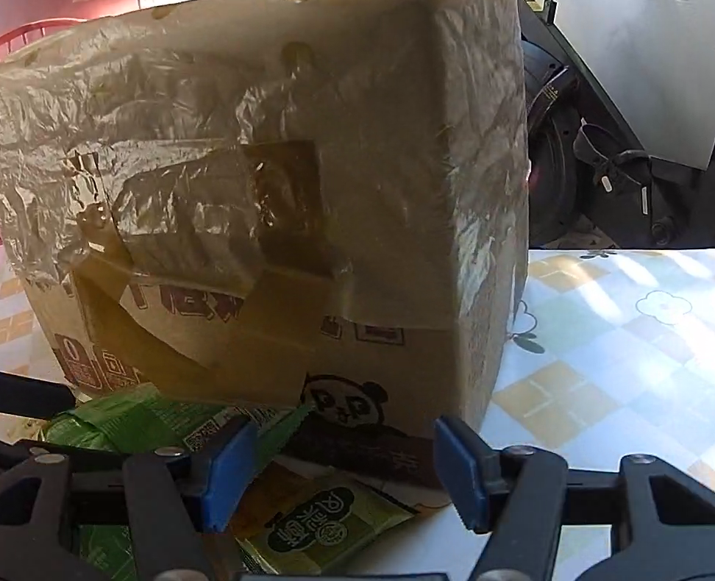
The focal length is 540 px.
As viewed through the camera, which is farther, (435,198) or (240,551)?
(240,551)

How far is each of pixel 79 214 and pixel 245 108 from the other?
0.399ft

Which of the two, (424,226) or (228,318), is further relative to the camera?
(228,318)

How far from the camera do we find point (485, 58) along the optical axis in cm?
19.3

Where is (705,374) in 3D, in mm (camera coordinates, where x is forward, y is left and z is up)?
(275, -206, -49)

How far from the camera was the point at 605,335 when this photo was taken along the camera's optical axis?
32.7 cm

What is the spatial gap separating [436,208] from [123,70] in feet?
0.41

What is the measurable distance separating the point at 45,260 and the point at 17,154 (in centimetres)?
6.6

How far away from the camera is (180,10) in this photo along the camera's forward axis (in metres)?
0.16

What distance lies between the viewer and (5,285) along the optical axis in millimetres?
545

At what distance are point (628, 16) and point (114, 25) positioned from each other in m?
1.27

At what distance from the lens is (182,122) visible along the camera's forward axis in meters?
0.19

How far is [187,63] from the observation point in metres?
0.17

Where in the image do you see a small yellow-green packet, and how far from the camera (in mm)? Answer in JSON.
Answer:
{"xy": [323, 530], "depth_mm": 219}

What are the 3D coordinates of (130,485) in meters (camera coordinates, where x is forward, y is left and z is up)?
(0.078, 0.036, -0.031)

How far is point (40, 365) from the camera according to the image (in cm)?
39.3

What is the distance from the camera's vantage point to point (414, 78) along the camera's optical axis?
15.3 cm

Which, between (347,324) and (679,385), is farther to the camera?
(679,385)
